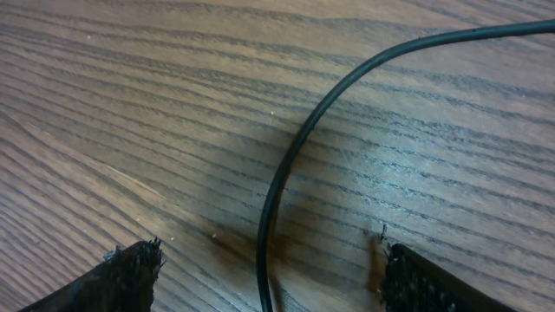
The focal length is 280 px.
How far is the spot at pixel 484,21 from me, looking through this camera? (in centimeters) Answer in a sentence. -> The range from the camera to the spot at pixel 484,21 is 11.4 centimeters.
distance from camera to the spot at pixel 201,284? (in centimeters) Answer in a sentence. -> In this image, the depth of the spot at pixel 201,284 is roughly 12.0 centimeters.
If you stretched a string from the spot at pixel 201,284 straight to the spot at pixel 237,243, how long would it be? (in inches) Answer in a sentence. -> The spot at pixel 201,284 and the spot at pixel 237,243 are 0.9 inches apart.
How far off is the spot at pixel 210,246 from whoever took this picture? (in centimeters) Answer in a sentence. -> The depth of the spot at pixel 210,246 is 12.1 centimeters.
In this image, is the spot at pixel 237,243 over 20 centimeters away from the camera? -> no
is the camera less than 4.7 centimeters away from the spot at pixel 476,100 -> no
